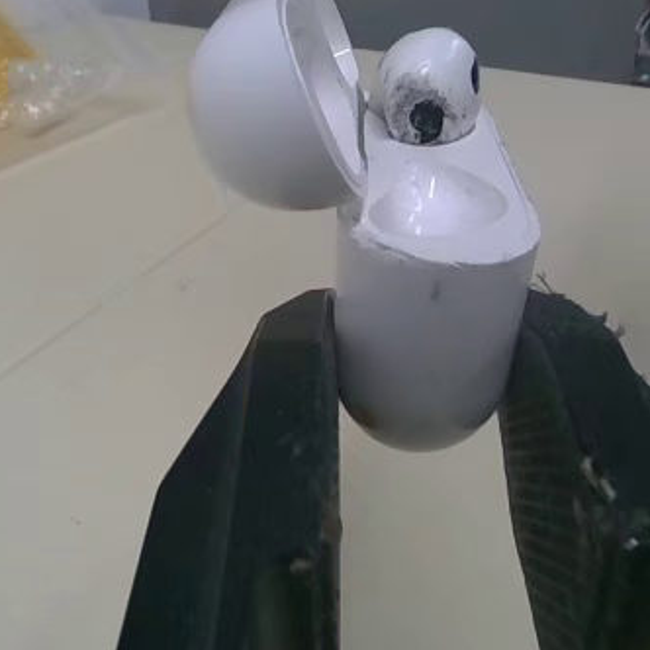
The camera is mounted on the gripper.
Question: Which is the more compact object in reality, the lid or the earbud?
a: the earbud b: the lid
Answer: a

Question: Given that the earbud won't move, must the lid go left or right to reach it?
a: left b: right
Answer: b

